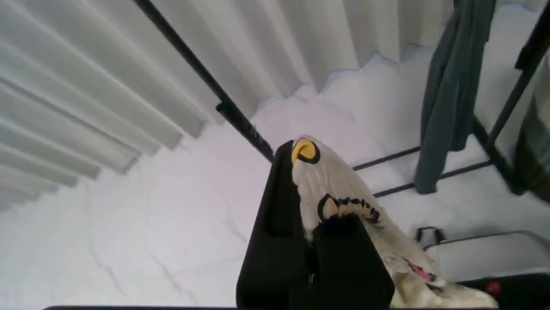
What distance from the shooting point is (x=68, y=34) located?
3.431ft

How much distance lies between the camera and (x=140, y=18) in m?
1.085

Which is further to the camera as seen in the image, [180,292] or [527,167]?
[180,292]

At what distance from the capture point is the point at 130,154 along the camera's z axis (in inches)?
70.65

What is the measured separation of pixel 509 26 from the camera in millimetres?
1252

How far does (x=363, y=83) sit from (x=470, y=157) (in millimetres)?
589

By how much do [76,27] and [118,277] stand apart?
1.234 metres

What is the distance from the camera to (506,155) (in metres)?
1.025

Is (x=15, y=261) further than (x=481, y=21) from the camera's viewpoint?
Yes

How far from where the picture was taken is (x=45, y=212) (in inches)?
78.20

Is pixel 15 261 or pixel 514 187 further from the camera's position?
pixel 15 261

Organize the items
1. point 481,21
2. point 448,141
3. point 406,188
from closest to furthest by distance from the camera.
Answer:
1. point 481,21
2. point 448,141
3. point 406,188

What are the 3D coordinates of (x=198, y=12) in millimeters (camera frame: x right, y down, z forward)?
(-310, -592, 1133)

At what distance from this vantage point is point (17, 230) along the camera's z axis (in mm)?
2025

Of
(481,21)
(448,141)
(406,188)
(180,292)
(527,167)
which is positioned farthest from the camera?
(180,292)

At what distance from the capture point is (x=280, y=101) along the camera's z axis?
1589 millimetres

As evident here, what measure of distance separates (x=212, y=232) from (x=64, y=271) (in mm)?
1054

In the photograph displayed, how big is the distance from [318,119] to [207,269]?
912 millimetres

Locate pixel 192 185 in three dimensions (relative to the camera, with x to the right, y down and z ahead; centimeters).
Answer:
(-45.4, 15.9, 157.0)

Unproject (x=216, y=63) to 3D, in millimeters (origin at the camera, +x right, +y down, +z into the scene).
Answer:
(-274, -446, 1322)

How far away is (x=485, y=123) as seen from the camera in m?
1.115

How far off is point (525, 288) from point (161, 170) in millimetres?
1680

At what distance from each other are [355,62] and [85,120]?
142.7 centimetres
